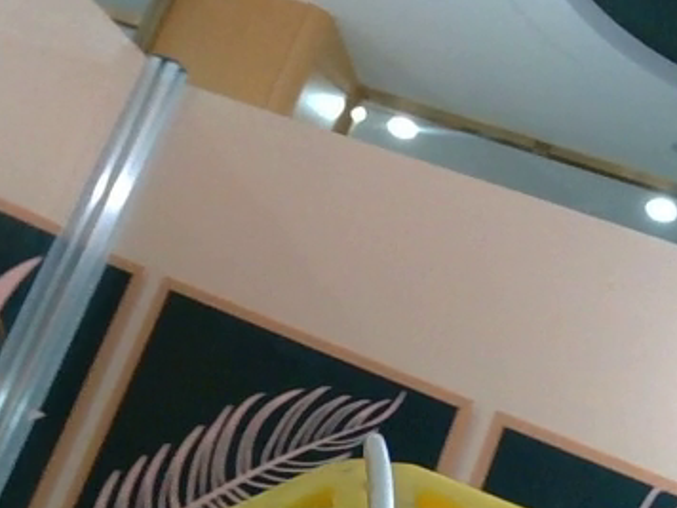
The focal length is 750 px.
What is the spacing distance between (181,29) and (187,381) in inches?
109.96

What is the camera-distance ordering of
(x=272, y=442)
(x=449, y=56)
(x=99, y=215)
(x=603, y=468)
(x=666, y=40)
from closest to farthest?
(x=603, y=468), (x=272, y=442), (x=99, y=215), (x=666, y=40), (x=449, y=56)

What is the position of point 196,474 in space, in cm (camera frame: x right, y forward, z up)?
(-13.3, 71.9, -20.8)

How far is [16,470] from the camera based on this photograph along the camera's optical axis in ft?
2.469

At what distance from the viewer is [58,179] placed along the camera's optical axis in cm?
72.4

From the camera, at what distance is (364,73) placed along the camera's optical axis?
11.916 feet

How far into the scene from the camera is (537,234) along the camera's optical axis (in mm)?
695

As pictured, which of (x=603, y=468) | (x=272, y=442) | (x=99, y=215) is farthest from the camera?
(x=99, y=215)

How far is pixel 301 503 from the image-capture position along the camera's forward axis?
8.1 cm

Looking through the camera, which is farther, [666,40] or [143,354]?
[666,40]

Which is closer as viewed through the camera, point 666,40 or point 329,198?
point 329,198

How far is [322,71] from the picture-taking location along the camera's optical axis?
3341 millimetres

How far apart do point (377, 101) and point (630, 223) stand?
135.7 centimetres

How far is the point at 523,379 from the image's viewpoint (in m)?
0.675

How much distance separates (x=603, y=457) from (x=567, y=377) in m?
0.073

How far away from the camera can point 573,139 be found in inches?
132.04

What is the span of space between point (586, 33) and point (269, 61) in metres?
1.300

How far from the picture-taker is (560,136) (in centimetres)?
336.7

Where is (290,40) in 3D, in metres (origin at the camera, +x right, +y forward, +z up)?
(-0.202, 3.130, 0.895)

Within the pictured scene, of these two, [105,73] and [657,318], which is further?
[105,73]

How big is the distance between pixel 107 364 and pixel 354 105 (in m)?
3.185

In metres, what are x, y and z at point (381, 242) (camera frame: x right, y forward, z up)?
(0.042, 0.726, 0.012)

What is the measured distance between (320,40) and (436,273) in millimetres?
2680
